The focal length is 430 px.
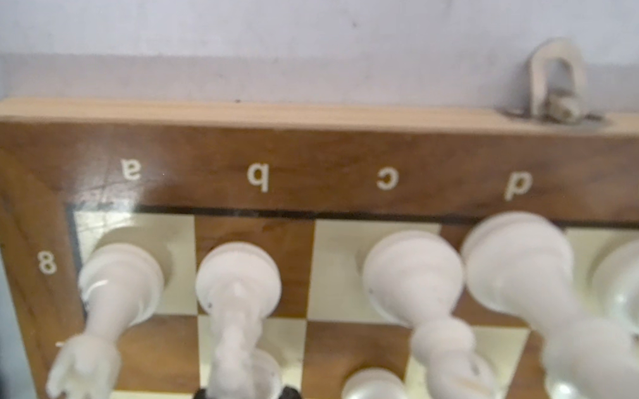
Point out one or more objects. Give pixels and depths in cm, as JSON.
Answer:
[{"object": "knight", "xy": [237, 312], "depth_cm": 7.6}]

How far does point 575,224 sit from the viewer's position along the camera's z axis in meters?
0.097

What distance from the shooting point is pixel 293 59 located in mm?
89

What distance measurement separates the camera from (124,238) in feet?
0.282

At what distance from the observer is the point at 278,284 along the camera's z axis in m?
0.091

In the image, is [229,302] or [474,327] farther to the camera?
[474,327]

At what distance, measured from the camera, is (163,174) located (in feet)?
0.265

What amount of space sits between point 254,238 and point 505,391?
0.246 feet

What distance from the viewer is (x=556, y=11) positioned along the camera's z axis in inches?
3.63

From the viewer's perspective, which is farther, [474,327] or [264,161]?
[474,327]

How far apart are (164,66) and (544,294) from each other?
82 mm

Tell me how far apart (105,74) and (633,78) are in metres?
0.112

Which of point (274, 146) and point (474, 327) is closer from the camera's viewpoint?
point (274, 146)

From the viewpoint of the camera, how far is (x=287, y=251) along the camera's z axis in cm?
9.2

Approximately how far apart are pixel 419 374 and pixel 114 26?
0.341 feet

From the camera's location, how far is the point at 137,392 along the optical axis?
10.7cm

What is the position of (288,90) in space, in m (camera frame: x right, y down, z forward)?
(-0.008, -0.022, 0.091)

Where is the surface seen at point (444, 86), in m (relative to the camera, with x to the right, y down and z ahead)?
(0.025, -0.023, 0.096)
